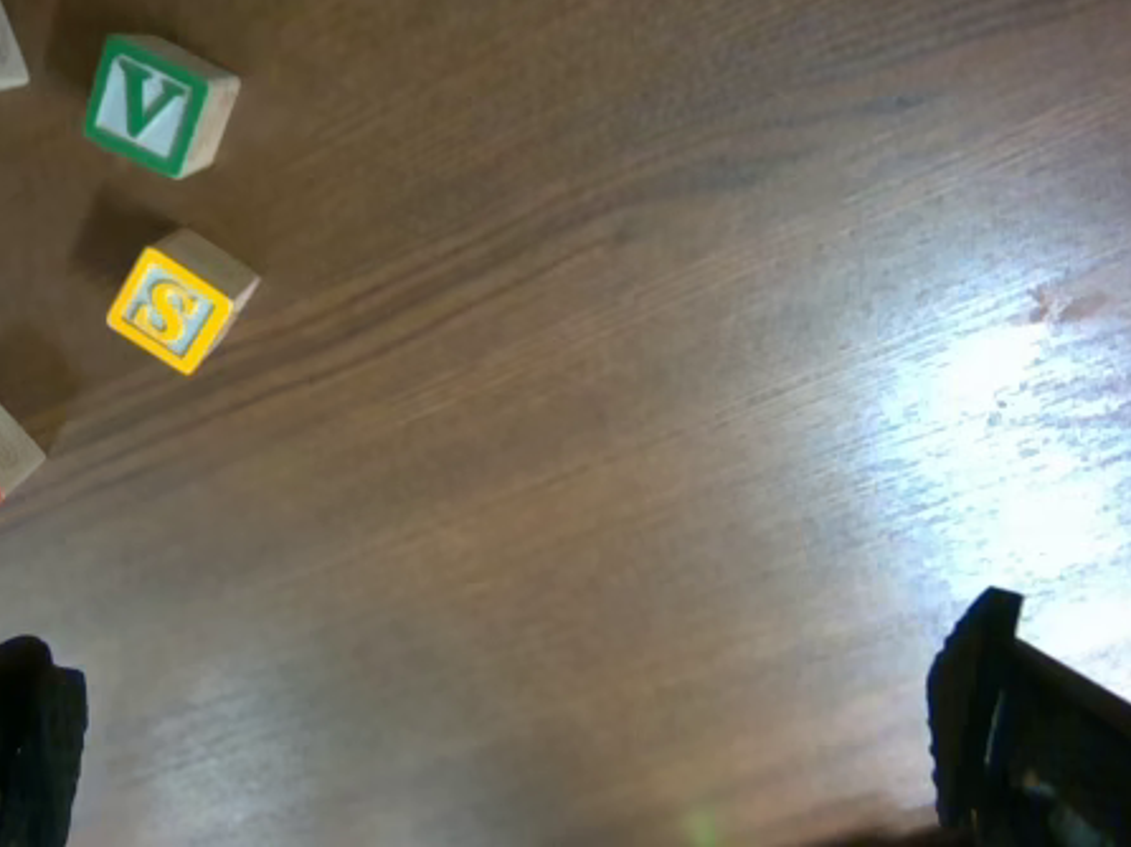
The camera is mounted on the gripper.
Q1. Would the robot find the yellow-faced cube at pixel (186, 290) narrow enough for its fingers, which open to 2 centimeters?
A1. no

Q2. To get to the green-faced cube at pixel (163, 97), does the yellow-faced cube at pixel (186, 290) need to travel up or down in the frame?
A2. up

